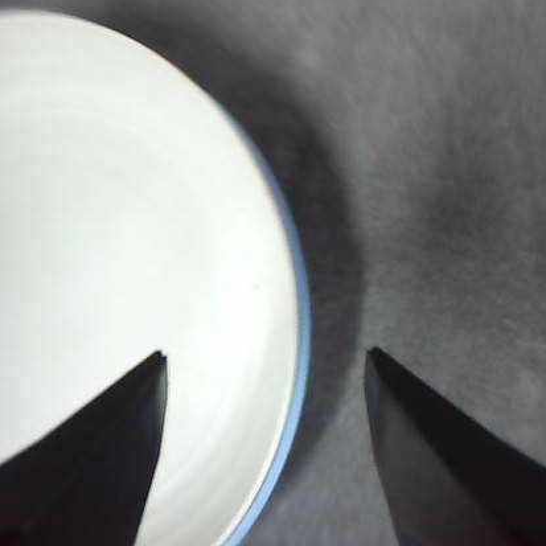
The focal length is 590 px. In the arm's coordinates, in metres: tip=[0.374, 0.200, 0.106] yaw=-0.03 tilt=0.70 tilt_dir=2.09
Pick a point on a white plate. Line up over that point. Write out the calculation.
White plate: at (56, 270)
Spot straight below the gripper: (360, 365)
Gap right in the picture ≈ -0.112 m
Gap up in the picture ≈ 0.034 m
Picture right, in the arm's axes = (cos(yaw), sin(yaw)) = (cos(-0.03), sin(-0.03)) = (1.000, -0.030)
Picture up, in the arm's axes = (-sin(yaw), cos(yaw)) = (0.030, 1.000)
Move = gap right · picture right + gap up · picture up = -0.112 · (1.000, -0.030) + 0.034 · (0.030, 1.000) = (-0.111, 0.037) m
Goal = tip + move = (0.374, 0.200) + (-0.111, 0.037) = (0.263, 0.237) m
Length of the move = √((-0.111)² + 0.037²) = 0.117 m
Lined up before the move (within 0.02 m)? 0.117 ≥ 0.02, so no
